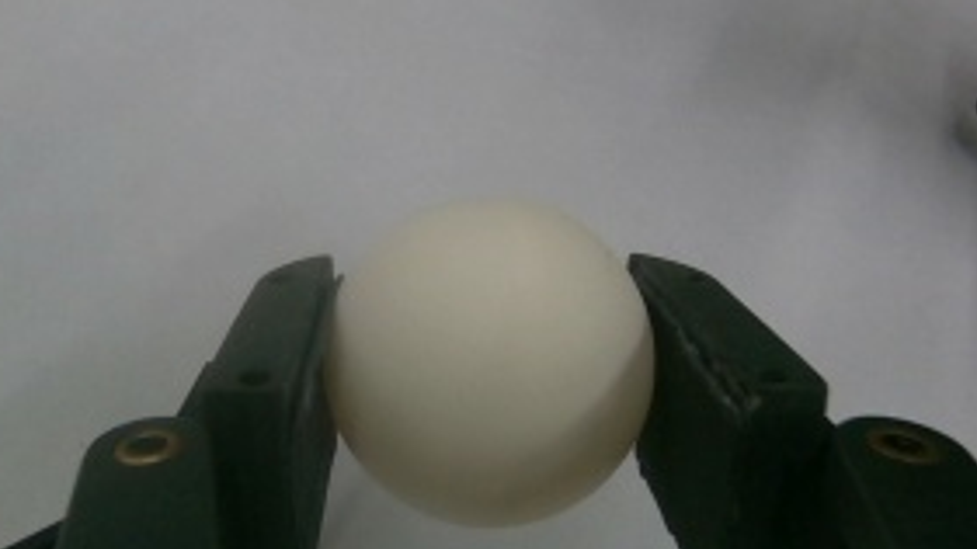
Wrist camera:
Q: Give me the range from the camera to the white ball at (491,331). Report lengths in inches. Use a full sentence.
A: In this image, the depth of the white ball at (491,331) is roughly 2.8 inches.
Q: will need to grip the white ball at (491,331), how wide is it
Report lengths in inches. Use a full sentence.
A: The width across the white ball at (491,331) works out to 1.3 inches.
